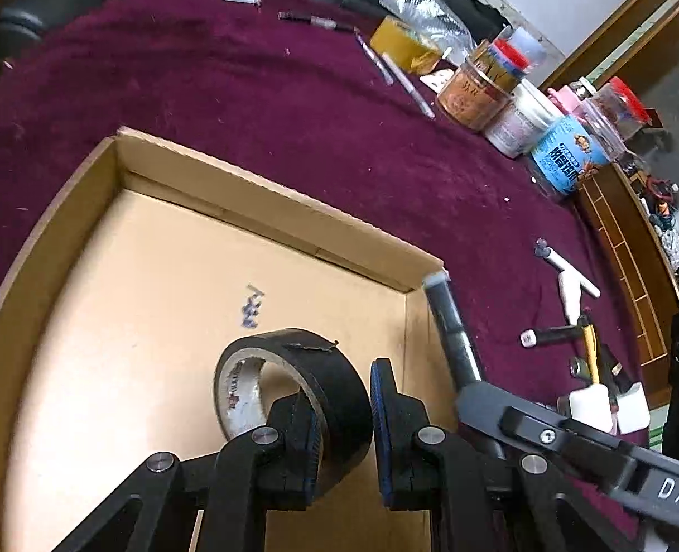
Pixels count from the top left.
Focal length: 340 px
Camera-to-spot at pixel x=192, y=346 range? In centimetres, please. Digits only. 14.5
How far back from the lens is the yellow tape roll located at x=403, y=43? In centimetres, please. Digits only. 40.4
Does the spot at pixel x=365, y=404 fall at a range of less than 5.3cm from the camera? No
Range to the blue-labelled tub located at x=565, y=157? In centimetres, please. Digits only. 40.2
